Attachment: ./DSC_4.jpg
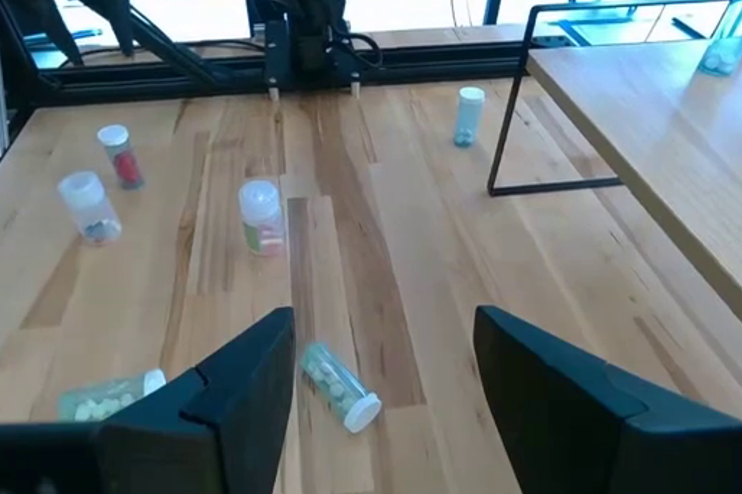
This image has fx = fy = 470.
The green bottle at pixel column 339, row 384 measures 0.024 metres across.
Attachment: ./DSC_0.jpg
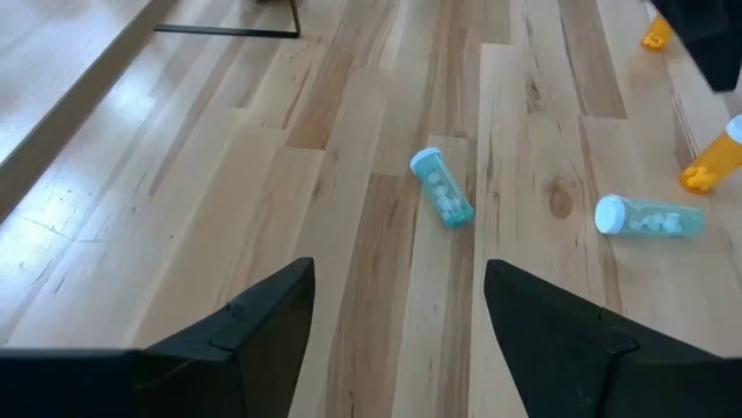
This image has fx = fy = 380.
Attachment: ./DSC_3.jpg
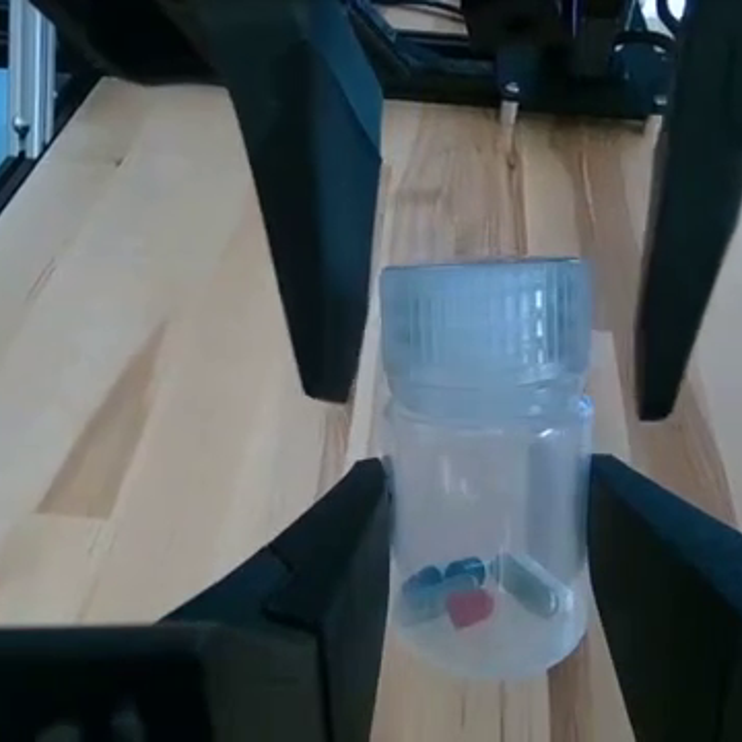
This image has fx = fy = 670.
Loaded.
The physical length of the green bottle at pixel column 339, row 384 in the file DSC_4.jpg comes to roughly 0.065 metres.
